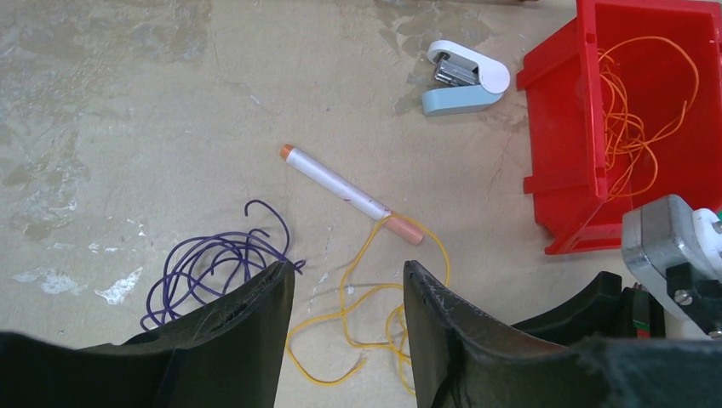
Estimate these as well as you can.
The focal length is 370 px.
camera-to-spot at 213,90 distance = 26.3 cm
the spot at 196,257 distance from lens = 25.3 cm
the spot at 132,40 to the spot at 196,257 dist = 15.9 cm
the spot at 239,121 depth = 26.5 cm
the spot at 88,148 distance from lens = 24.4 cm
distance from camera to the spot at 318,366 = 26.5 cm
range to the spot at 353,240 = 27.7 cm
